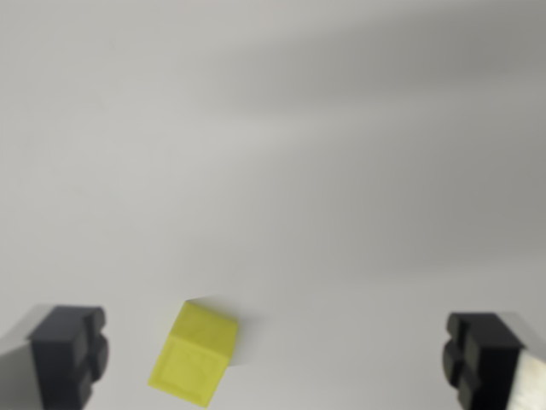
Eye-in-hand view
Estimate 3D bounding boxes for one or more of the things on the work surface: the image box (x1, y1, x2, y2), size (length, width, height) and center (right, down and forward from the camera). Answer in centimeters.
yellow block: [148, 302, 237, 407]; [5.5, 5.4, 5.8]; [-6.7, 12.8, 38.5] cm

